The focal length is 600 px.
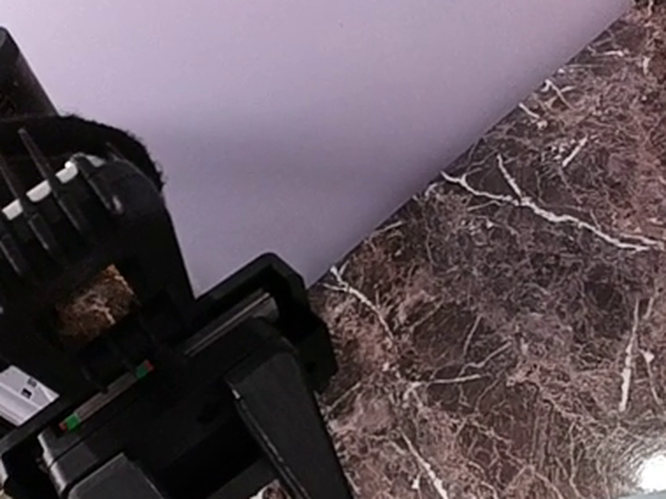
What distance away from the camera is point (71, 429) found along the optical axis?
139 millimetres

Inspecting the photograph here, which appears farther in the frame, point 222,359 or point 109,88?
point 109,88

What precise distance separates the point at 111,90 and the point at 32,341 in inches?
21.36

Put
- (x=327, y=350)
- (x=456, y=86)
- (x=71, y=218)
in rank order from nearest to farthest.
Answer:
(x=71, y=218) → (x=327, y=350) → (x=456, y=86)

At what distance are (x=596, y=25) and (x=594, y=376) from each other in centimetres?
49.3

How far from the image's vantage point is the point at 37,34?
52.2cm

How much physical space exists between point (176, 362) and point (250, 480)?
5.4 centimetres

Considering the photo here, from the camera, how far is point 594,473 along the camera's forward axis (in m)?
0.33

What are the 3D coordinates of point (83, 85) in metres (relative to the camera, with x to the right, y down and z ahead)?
(-0.249, -0.169, 0.558)

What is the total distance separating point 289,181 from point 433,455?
13.89 inches

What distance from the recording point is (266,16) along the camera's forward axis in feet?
1.89

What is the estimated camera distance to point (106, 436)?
0.14 m

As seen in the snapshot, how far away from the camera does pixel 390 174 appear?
689 mm

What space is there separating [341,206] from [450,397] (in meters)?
0.30

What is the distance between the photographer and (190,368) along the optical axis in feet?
0.49

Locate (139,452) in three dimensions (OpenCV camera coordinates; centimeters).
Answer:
(-4.8, 5.0, 13.9)

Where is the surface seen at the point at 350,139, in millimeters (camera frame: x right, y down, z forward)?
(19, -121, 658)

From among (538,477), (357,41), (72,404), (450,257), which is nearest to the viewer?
(72,404)

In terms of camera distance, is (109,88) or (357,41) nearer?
(109,88)

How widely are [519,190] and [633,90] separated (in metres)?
0.16

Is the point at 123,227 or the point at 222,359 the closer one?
the point at 123,227

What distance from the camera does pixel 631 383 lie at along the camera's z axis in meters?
0.35

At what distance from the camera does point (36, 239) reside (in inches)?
3.11
